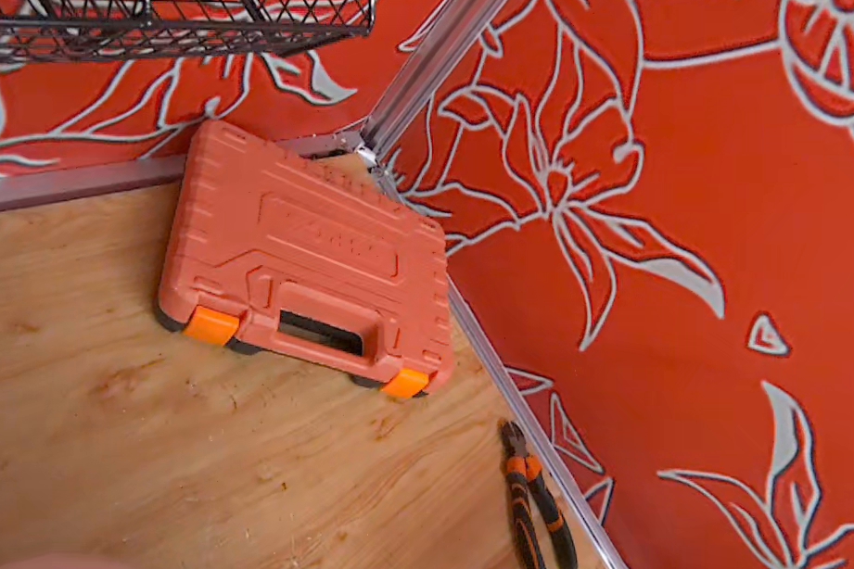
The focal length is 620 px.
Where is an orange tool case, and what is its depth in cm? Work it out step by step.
Position in the image: (304, 271)
Opposite edges: (174, 220), (447, 299)
Size in the image = sqrt((447 - 174)**2 + (299 - 220)**2) = 284 px
Real size ~ 26.5 cm
Depth = focal length * real size / size in the image = 620 * 26.5 / 284 = 57.9 cm
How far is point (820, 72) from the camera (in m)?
0.51
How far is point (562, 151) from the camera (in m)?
0.67
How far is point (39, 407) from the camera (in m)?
0.43
